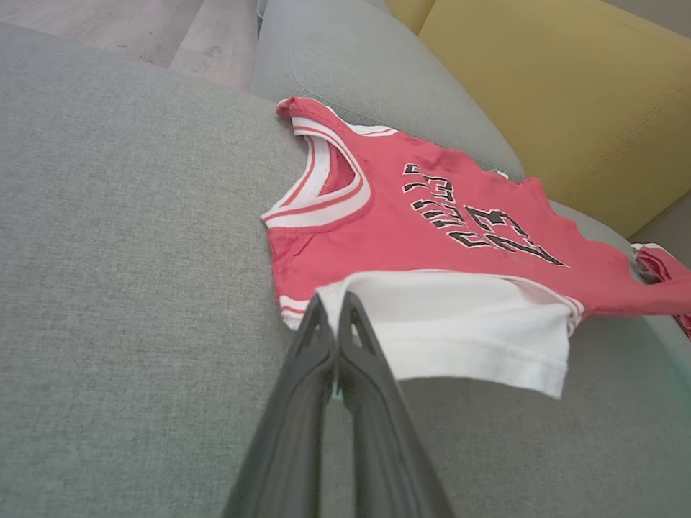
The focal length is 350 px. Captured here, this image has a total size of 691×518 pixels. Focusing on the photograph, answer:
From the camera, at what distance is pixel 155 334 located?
0.511 ft

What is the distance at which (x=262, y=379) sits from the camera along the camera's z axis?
0.165 m

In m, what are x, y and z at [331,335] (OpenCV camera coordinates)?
(-0.003, 0.018, 0.083)

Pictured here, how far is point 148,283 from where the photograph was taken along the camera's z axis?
0.558 feet

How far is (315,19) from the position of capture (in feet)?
2.632

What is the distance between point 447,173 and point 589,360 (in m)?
0.235

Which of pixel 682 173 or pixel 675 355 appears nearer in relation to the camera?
pixel 675 355

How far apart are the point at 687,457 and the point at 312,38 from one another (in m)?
0.812

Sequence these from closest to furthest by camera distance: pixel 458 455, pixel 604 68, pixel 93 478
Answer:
pixel 93 478 → pixel 458 455 → pixel 604 68

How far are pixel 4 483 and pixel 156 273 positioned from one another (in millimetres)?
100

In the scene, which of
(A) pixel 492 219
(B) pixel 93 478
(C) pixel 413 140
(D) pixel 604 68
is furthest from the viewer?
(D) pixel 604 68

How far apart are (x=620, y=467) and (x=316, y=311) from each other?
275 millimetres

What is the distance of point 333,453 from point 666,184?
94.3cm

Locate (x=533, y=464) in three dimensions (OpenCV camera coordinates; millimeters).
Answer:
(112, 123, 204)

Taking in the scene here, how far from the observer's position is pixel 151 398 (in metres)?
0.140

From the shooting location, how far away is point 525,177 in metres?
0.838

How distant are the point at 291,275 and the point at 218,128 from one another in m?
0.160

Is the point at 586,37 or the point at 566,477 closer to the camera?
the point at 566,477

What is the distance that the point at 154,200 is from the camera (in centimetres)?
20.5

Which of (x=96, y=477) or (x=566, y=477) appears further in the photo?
(x=566, y=477)

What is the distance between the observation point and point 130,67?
1.034 feet

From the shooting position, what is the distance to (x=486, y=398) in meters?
0.216

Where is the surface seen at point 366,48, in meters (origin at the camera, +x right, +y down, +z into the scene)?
(0.045, -0.453, 0.768)
